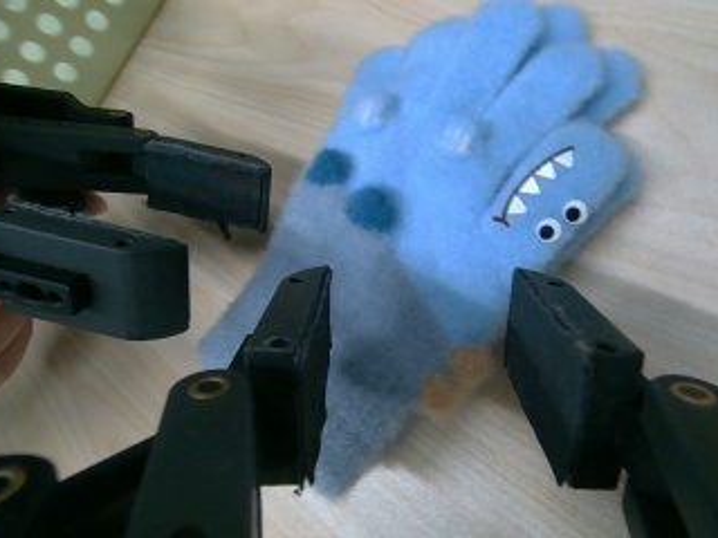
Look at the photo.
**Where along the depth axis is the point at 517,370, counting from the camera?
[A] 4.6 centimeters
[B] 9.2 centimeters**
B

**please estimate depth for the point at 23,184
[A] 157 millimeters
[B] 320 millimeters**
A

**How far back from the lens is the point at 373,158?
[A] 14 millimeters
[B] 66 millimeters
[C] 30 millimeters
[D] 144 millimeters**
D

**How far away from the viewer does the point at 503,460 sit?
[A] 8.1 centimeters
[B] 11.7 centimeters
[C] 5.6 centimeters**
B

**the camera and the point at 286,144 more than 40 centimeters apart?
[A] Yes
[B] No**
B

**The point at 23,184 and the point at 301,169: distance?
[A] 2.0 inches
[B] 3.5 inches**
B

